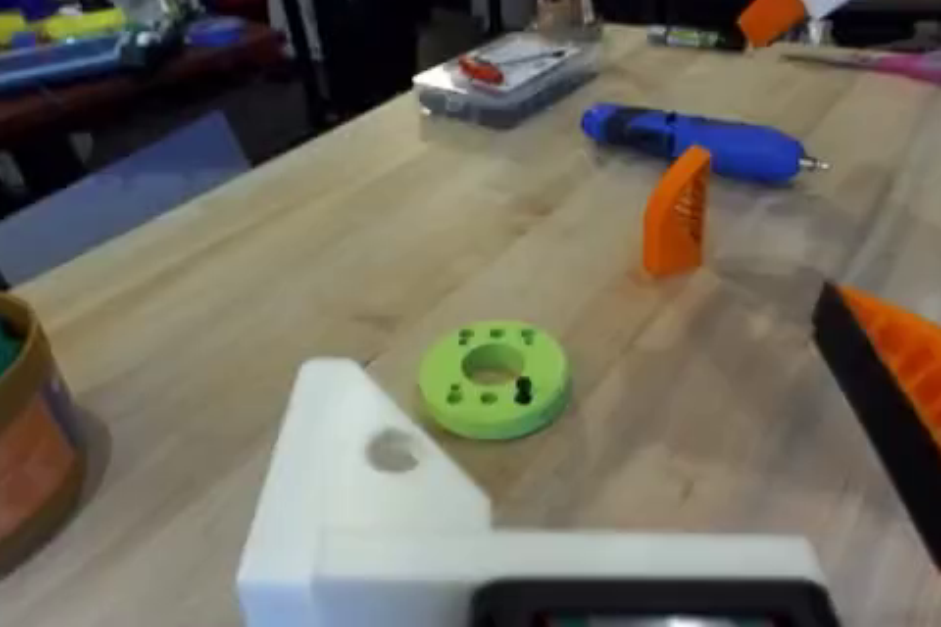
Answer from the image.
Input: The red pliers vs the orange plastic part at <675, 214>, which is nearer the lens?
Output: The orange plastic part.
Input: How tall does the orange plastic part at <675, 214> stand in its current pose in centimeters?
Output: 8 cm.
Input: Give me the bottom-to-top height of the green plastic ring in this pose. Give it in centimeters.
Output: 3 cm.
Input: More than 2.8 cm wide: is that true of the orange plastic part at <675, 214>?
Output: Yes.
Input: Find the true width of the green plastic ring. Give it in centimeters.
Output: 9 cm.
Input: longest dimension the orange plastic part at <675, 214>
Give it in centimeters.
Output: 8 cm.
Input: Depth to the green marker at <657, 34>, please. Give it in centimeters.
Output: 95 cm.
